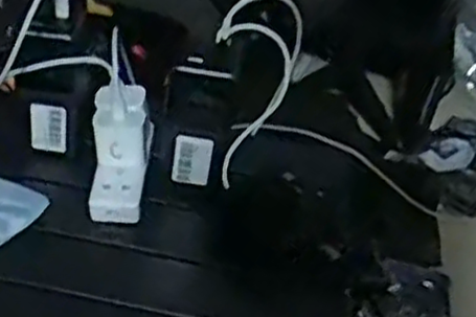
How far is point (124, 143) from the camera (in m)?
0.627
